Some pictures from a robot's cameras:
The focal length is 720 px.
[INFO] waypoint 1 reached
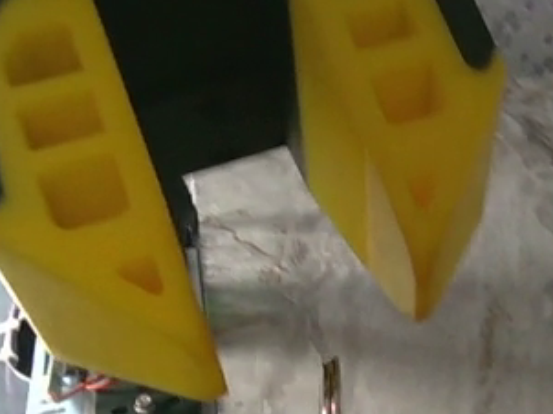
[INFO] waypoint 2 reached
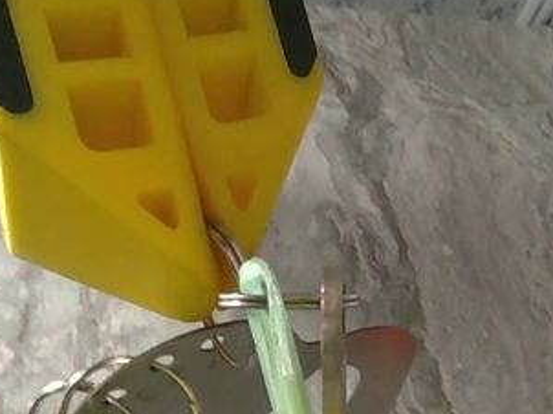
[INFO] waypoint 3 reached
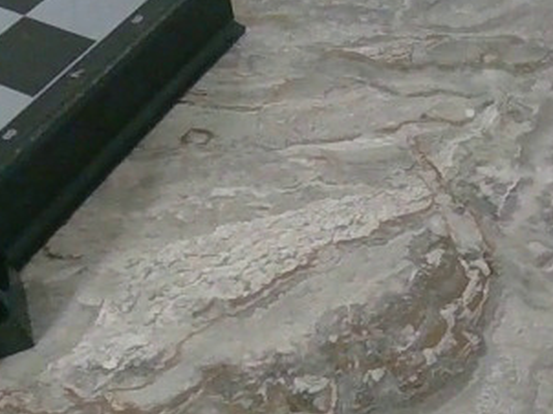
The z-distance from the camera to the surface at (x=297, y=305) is 26.2 centimeters.
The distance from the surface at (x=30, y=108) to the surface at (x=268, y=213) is 9.9 centimeters.
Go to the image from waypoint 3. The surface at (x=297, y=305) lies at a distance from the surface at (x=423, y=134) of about 10.5 centimeters.
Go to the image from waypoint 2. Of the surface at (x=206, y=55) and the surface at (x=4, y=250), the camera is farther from the surface at (x=4, y=250).
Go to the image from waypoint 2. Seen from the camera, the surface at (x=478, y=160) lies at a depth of 69.2 centimeters.
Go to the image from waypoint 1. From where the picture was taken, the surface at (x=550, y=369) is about 47.5 centimeters away.
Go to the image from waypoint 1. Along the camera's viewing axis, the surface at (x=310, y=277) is 57.0 centimeters out.
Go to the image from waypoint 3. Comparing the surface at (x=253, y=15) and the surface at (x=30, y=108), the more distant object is the surface at (x=253, y=15).
